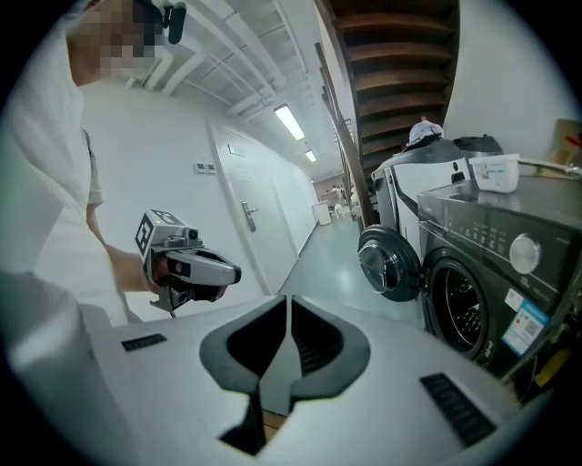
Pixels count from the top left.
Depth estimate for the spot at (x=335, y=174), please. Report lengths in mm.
3923 millimeters
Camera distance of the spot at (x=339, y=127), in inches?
60.0 inches
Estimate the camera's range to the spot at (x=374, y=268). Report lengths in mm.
673 millimeters
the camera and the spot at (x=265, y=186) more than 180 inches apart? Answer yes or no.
no
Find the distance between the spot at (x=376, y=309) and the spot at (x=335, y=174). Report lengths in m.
3.889 meters
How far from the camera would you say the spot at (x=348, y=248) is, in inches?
86.8 inches
